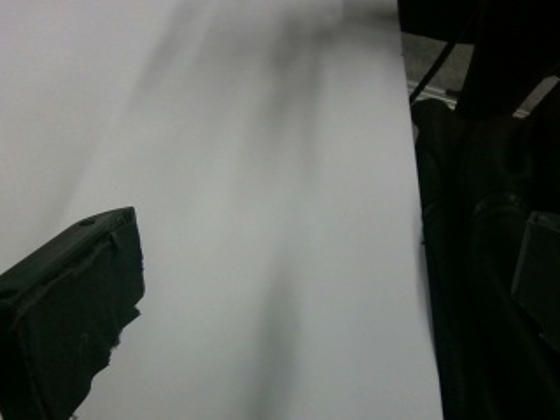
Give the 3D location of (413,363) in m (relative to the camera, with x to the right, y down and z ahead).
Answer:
(0.070, 0.080, 0.195)

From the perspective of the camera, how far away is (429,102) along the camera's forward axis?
0.31 m

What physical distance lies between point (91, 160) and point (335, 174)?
0.499ft

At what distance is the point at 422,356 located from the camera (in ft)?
0.65

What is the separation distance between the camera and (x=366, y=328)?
0.660ft

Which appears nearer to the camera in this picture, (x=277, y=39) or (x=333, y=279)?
(x=333, y=279)

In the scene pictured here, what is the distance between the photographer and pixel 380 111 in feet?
0.98

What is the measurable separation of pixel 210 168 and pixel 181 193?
2.6cm

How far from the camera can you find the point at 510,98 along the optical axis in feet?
1.30

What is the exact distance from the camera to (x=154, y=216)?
217 millimetres

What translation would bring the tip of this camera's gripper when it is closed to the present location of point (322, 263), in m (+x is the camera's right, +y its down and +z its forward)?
(0.011, 0.023, 0.105)

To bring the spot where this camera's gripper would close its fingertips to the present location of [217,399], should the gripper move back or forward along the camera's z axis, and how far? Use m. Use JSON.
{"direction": "forward", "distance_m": 0.058}

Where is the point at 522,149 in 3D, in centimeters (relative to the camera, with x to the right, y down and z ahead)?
(14.9, -3.7, 22.7)

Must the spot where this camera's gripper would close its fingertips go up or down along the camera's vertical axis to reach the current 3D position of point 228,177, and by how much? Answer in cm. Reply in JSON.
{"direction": "up", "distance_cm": 2.8}

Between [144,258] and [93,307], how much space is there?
0.14 meters

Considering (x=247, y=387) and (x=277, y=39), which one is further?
(x=277, y=39)

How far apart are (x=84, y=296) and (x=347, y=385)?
0.493 ft

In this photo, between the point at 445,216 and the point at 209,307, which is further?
the point at 445,216

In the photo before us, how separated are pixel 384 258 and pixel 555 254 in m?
0.15

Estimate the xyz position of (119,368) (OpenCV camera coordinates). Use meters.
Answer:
(-0.072, 0.071, 0.172)

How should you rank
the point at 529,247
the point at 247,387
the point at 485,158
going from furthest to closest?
the point at 485,158 > the point at 247,387 > the point at 529,247

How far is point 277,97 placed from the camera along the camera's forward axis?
0.947ft

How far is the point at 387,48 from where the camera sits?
349 millimetres

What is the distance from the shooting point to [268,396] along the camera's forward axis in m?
0.17

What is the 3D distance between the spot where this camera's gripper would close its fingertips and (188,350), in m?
0.11

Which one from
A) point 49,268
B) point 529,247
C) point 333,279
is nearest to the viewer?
point 49,268

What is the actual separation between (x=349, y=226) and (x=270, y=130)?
9.0 centimetres
